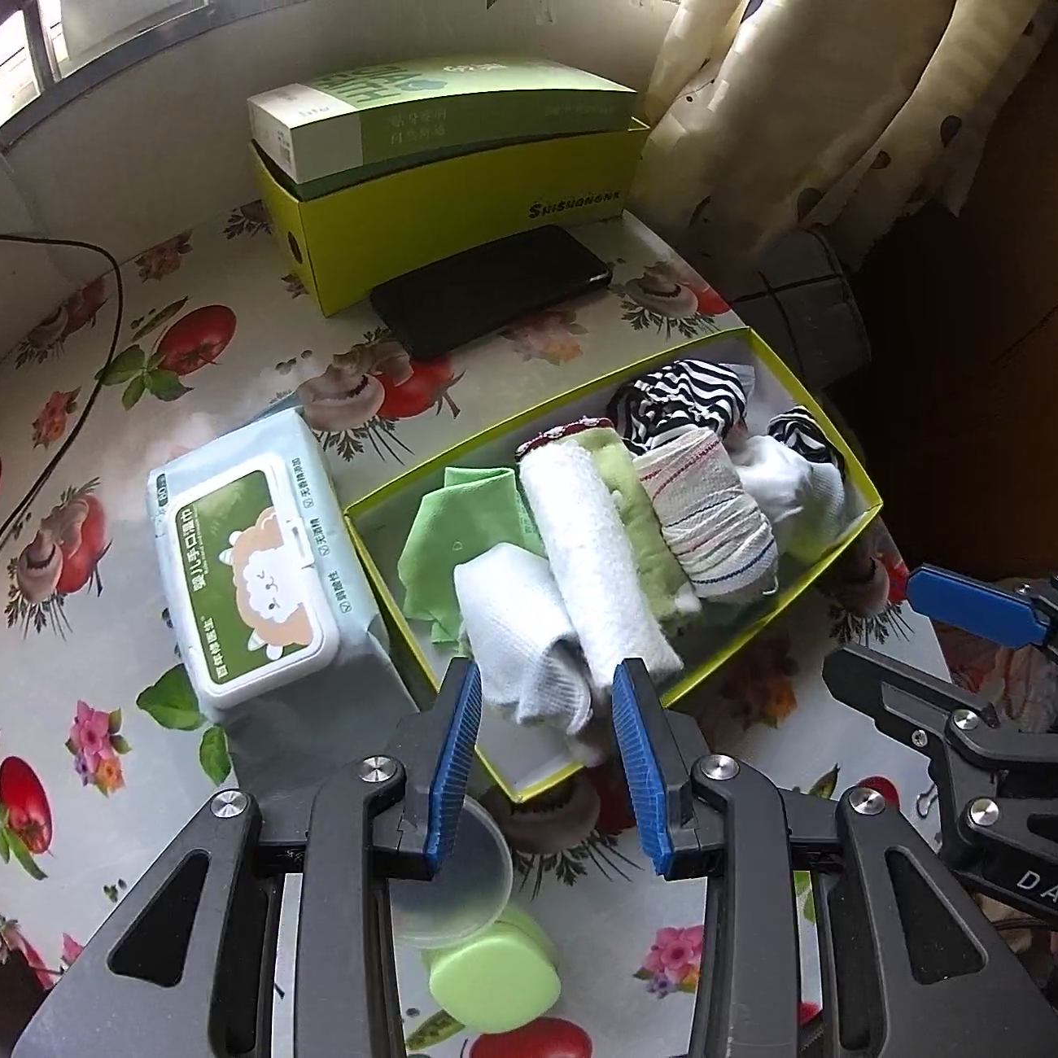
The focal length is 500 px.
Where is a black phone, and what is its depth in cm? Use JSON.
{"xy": [489, 286], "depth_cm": 30.7}
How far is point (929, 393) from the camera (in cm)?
69.6
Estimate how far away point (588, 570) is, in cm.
18.3
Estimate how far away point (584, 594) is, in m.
0.181
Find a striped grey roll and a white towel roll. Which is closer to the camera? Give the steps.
Striped grey roll: at (709, 522), depth ≈ 20.6 cm
White towel roll: at (595, 562), depth ≈ 18.5 cm
Depths: 18.5 < 20.6
Answer: white towel roll
